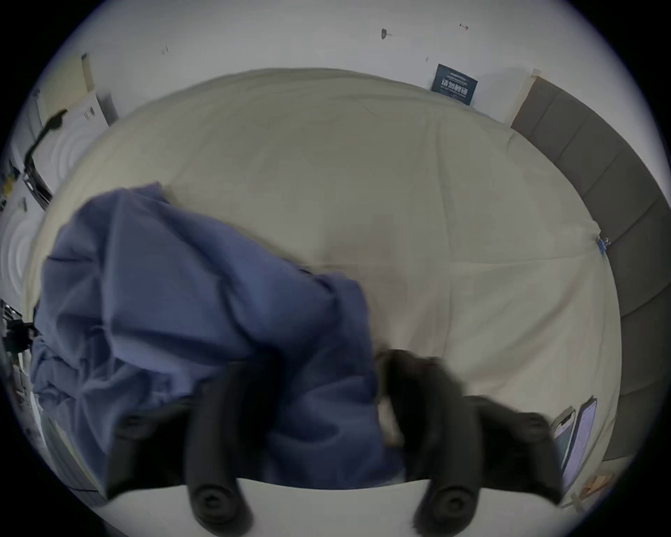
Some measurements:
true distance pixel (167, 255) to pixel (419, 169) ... 22.5cm
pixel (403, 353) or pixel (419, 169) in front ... pixel (403, 353)
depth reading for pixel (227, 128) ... 18.6cm
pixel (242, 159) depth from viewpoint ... 15.5cm
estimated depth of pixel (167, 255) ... 10.6cm
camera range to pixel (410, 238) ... 13.0cm
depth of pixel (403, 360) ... 8.7cm
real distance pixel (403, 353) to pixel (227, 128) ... 29.6cm
